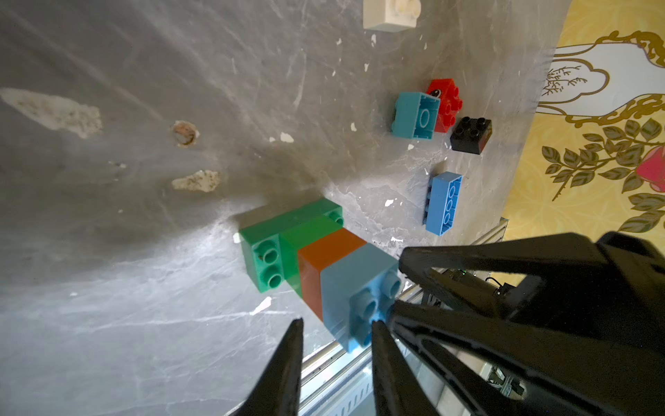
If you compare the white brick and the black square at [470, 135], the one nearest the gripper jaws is the white brick.
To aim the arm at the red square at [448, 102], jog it 10.1 cm right and 6.8 cm up.
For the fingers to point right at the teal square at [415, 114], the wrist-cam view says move up.
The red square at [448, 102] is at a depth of 20.5 cm.
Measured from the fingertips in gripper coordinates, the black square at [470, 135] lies 14.9 cm right, 3.4 cm up and 19.4 cm forward.
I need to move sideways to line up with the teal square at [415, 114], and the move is 6.1 cm right.
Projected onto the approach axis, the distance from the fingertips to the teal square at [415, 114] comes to 12.0 cm.
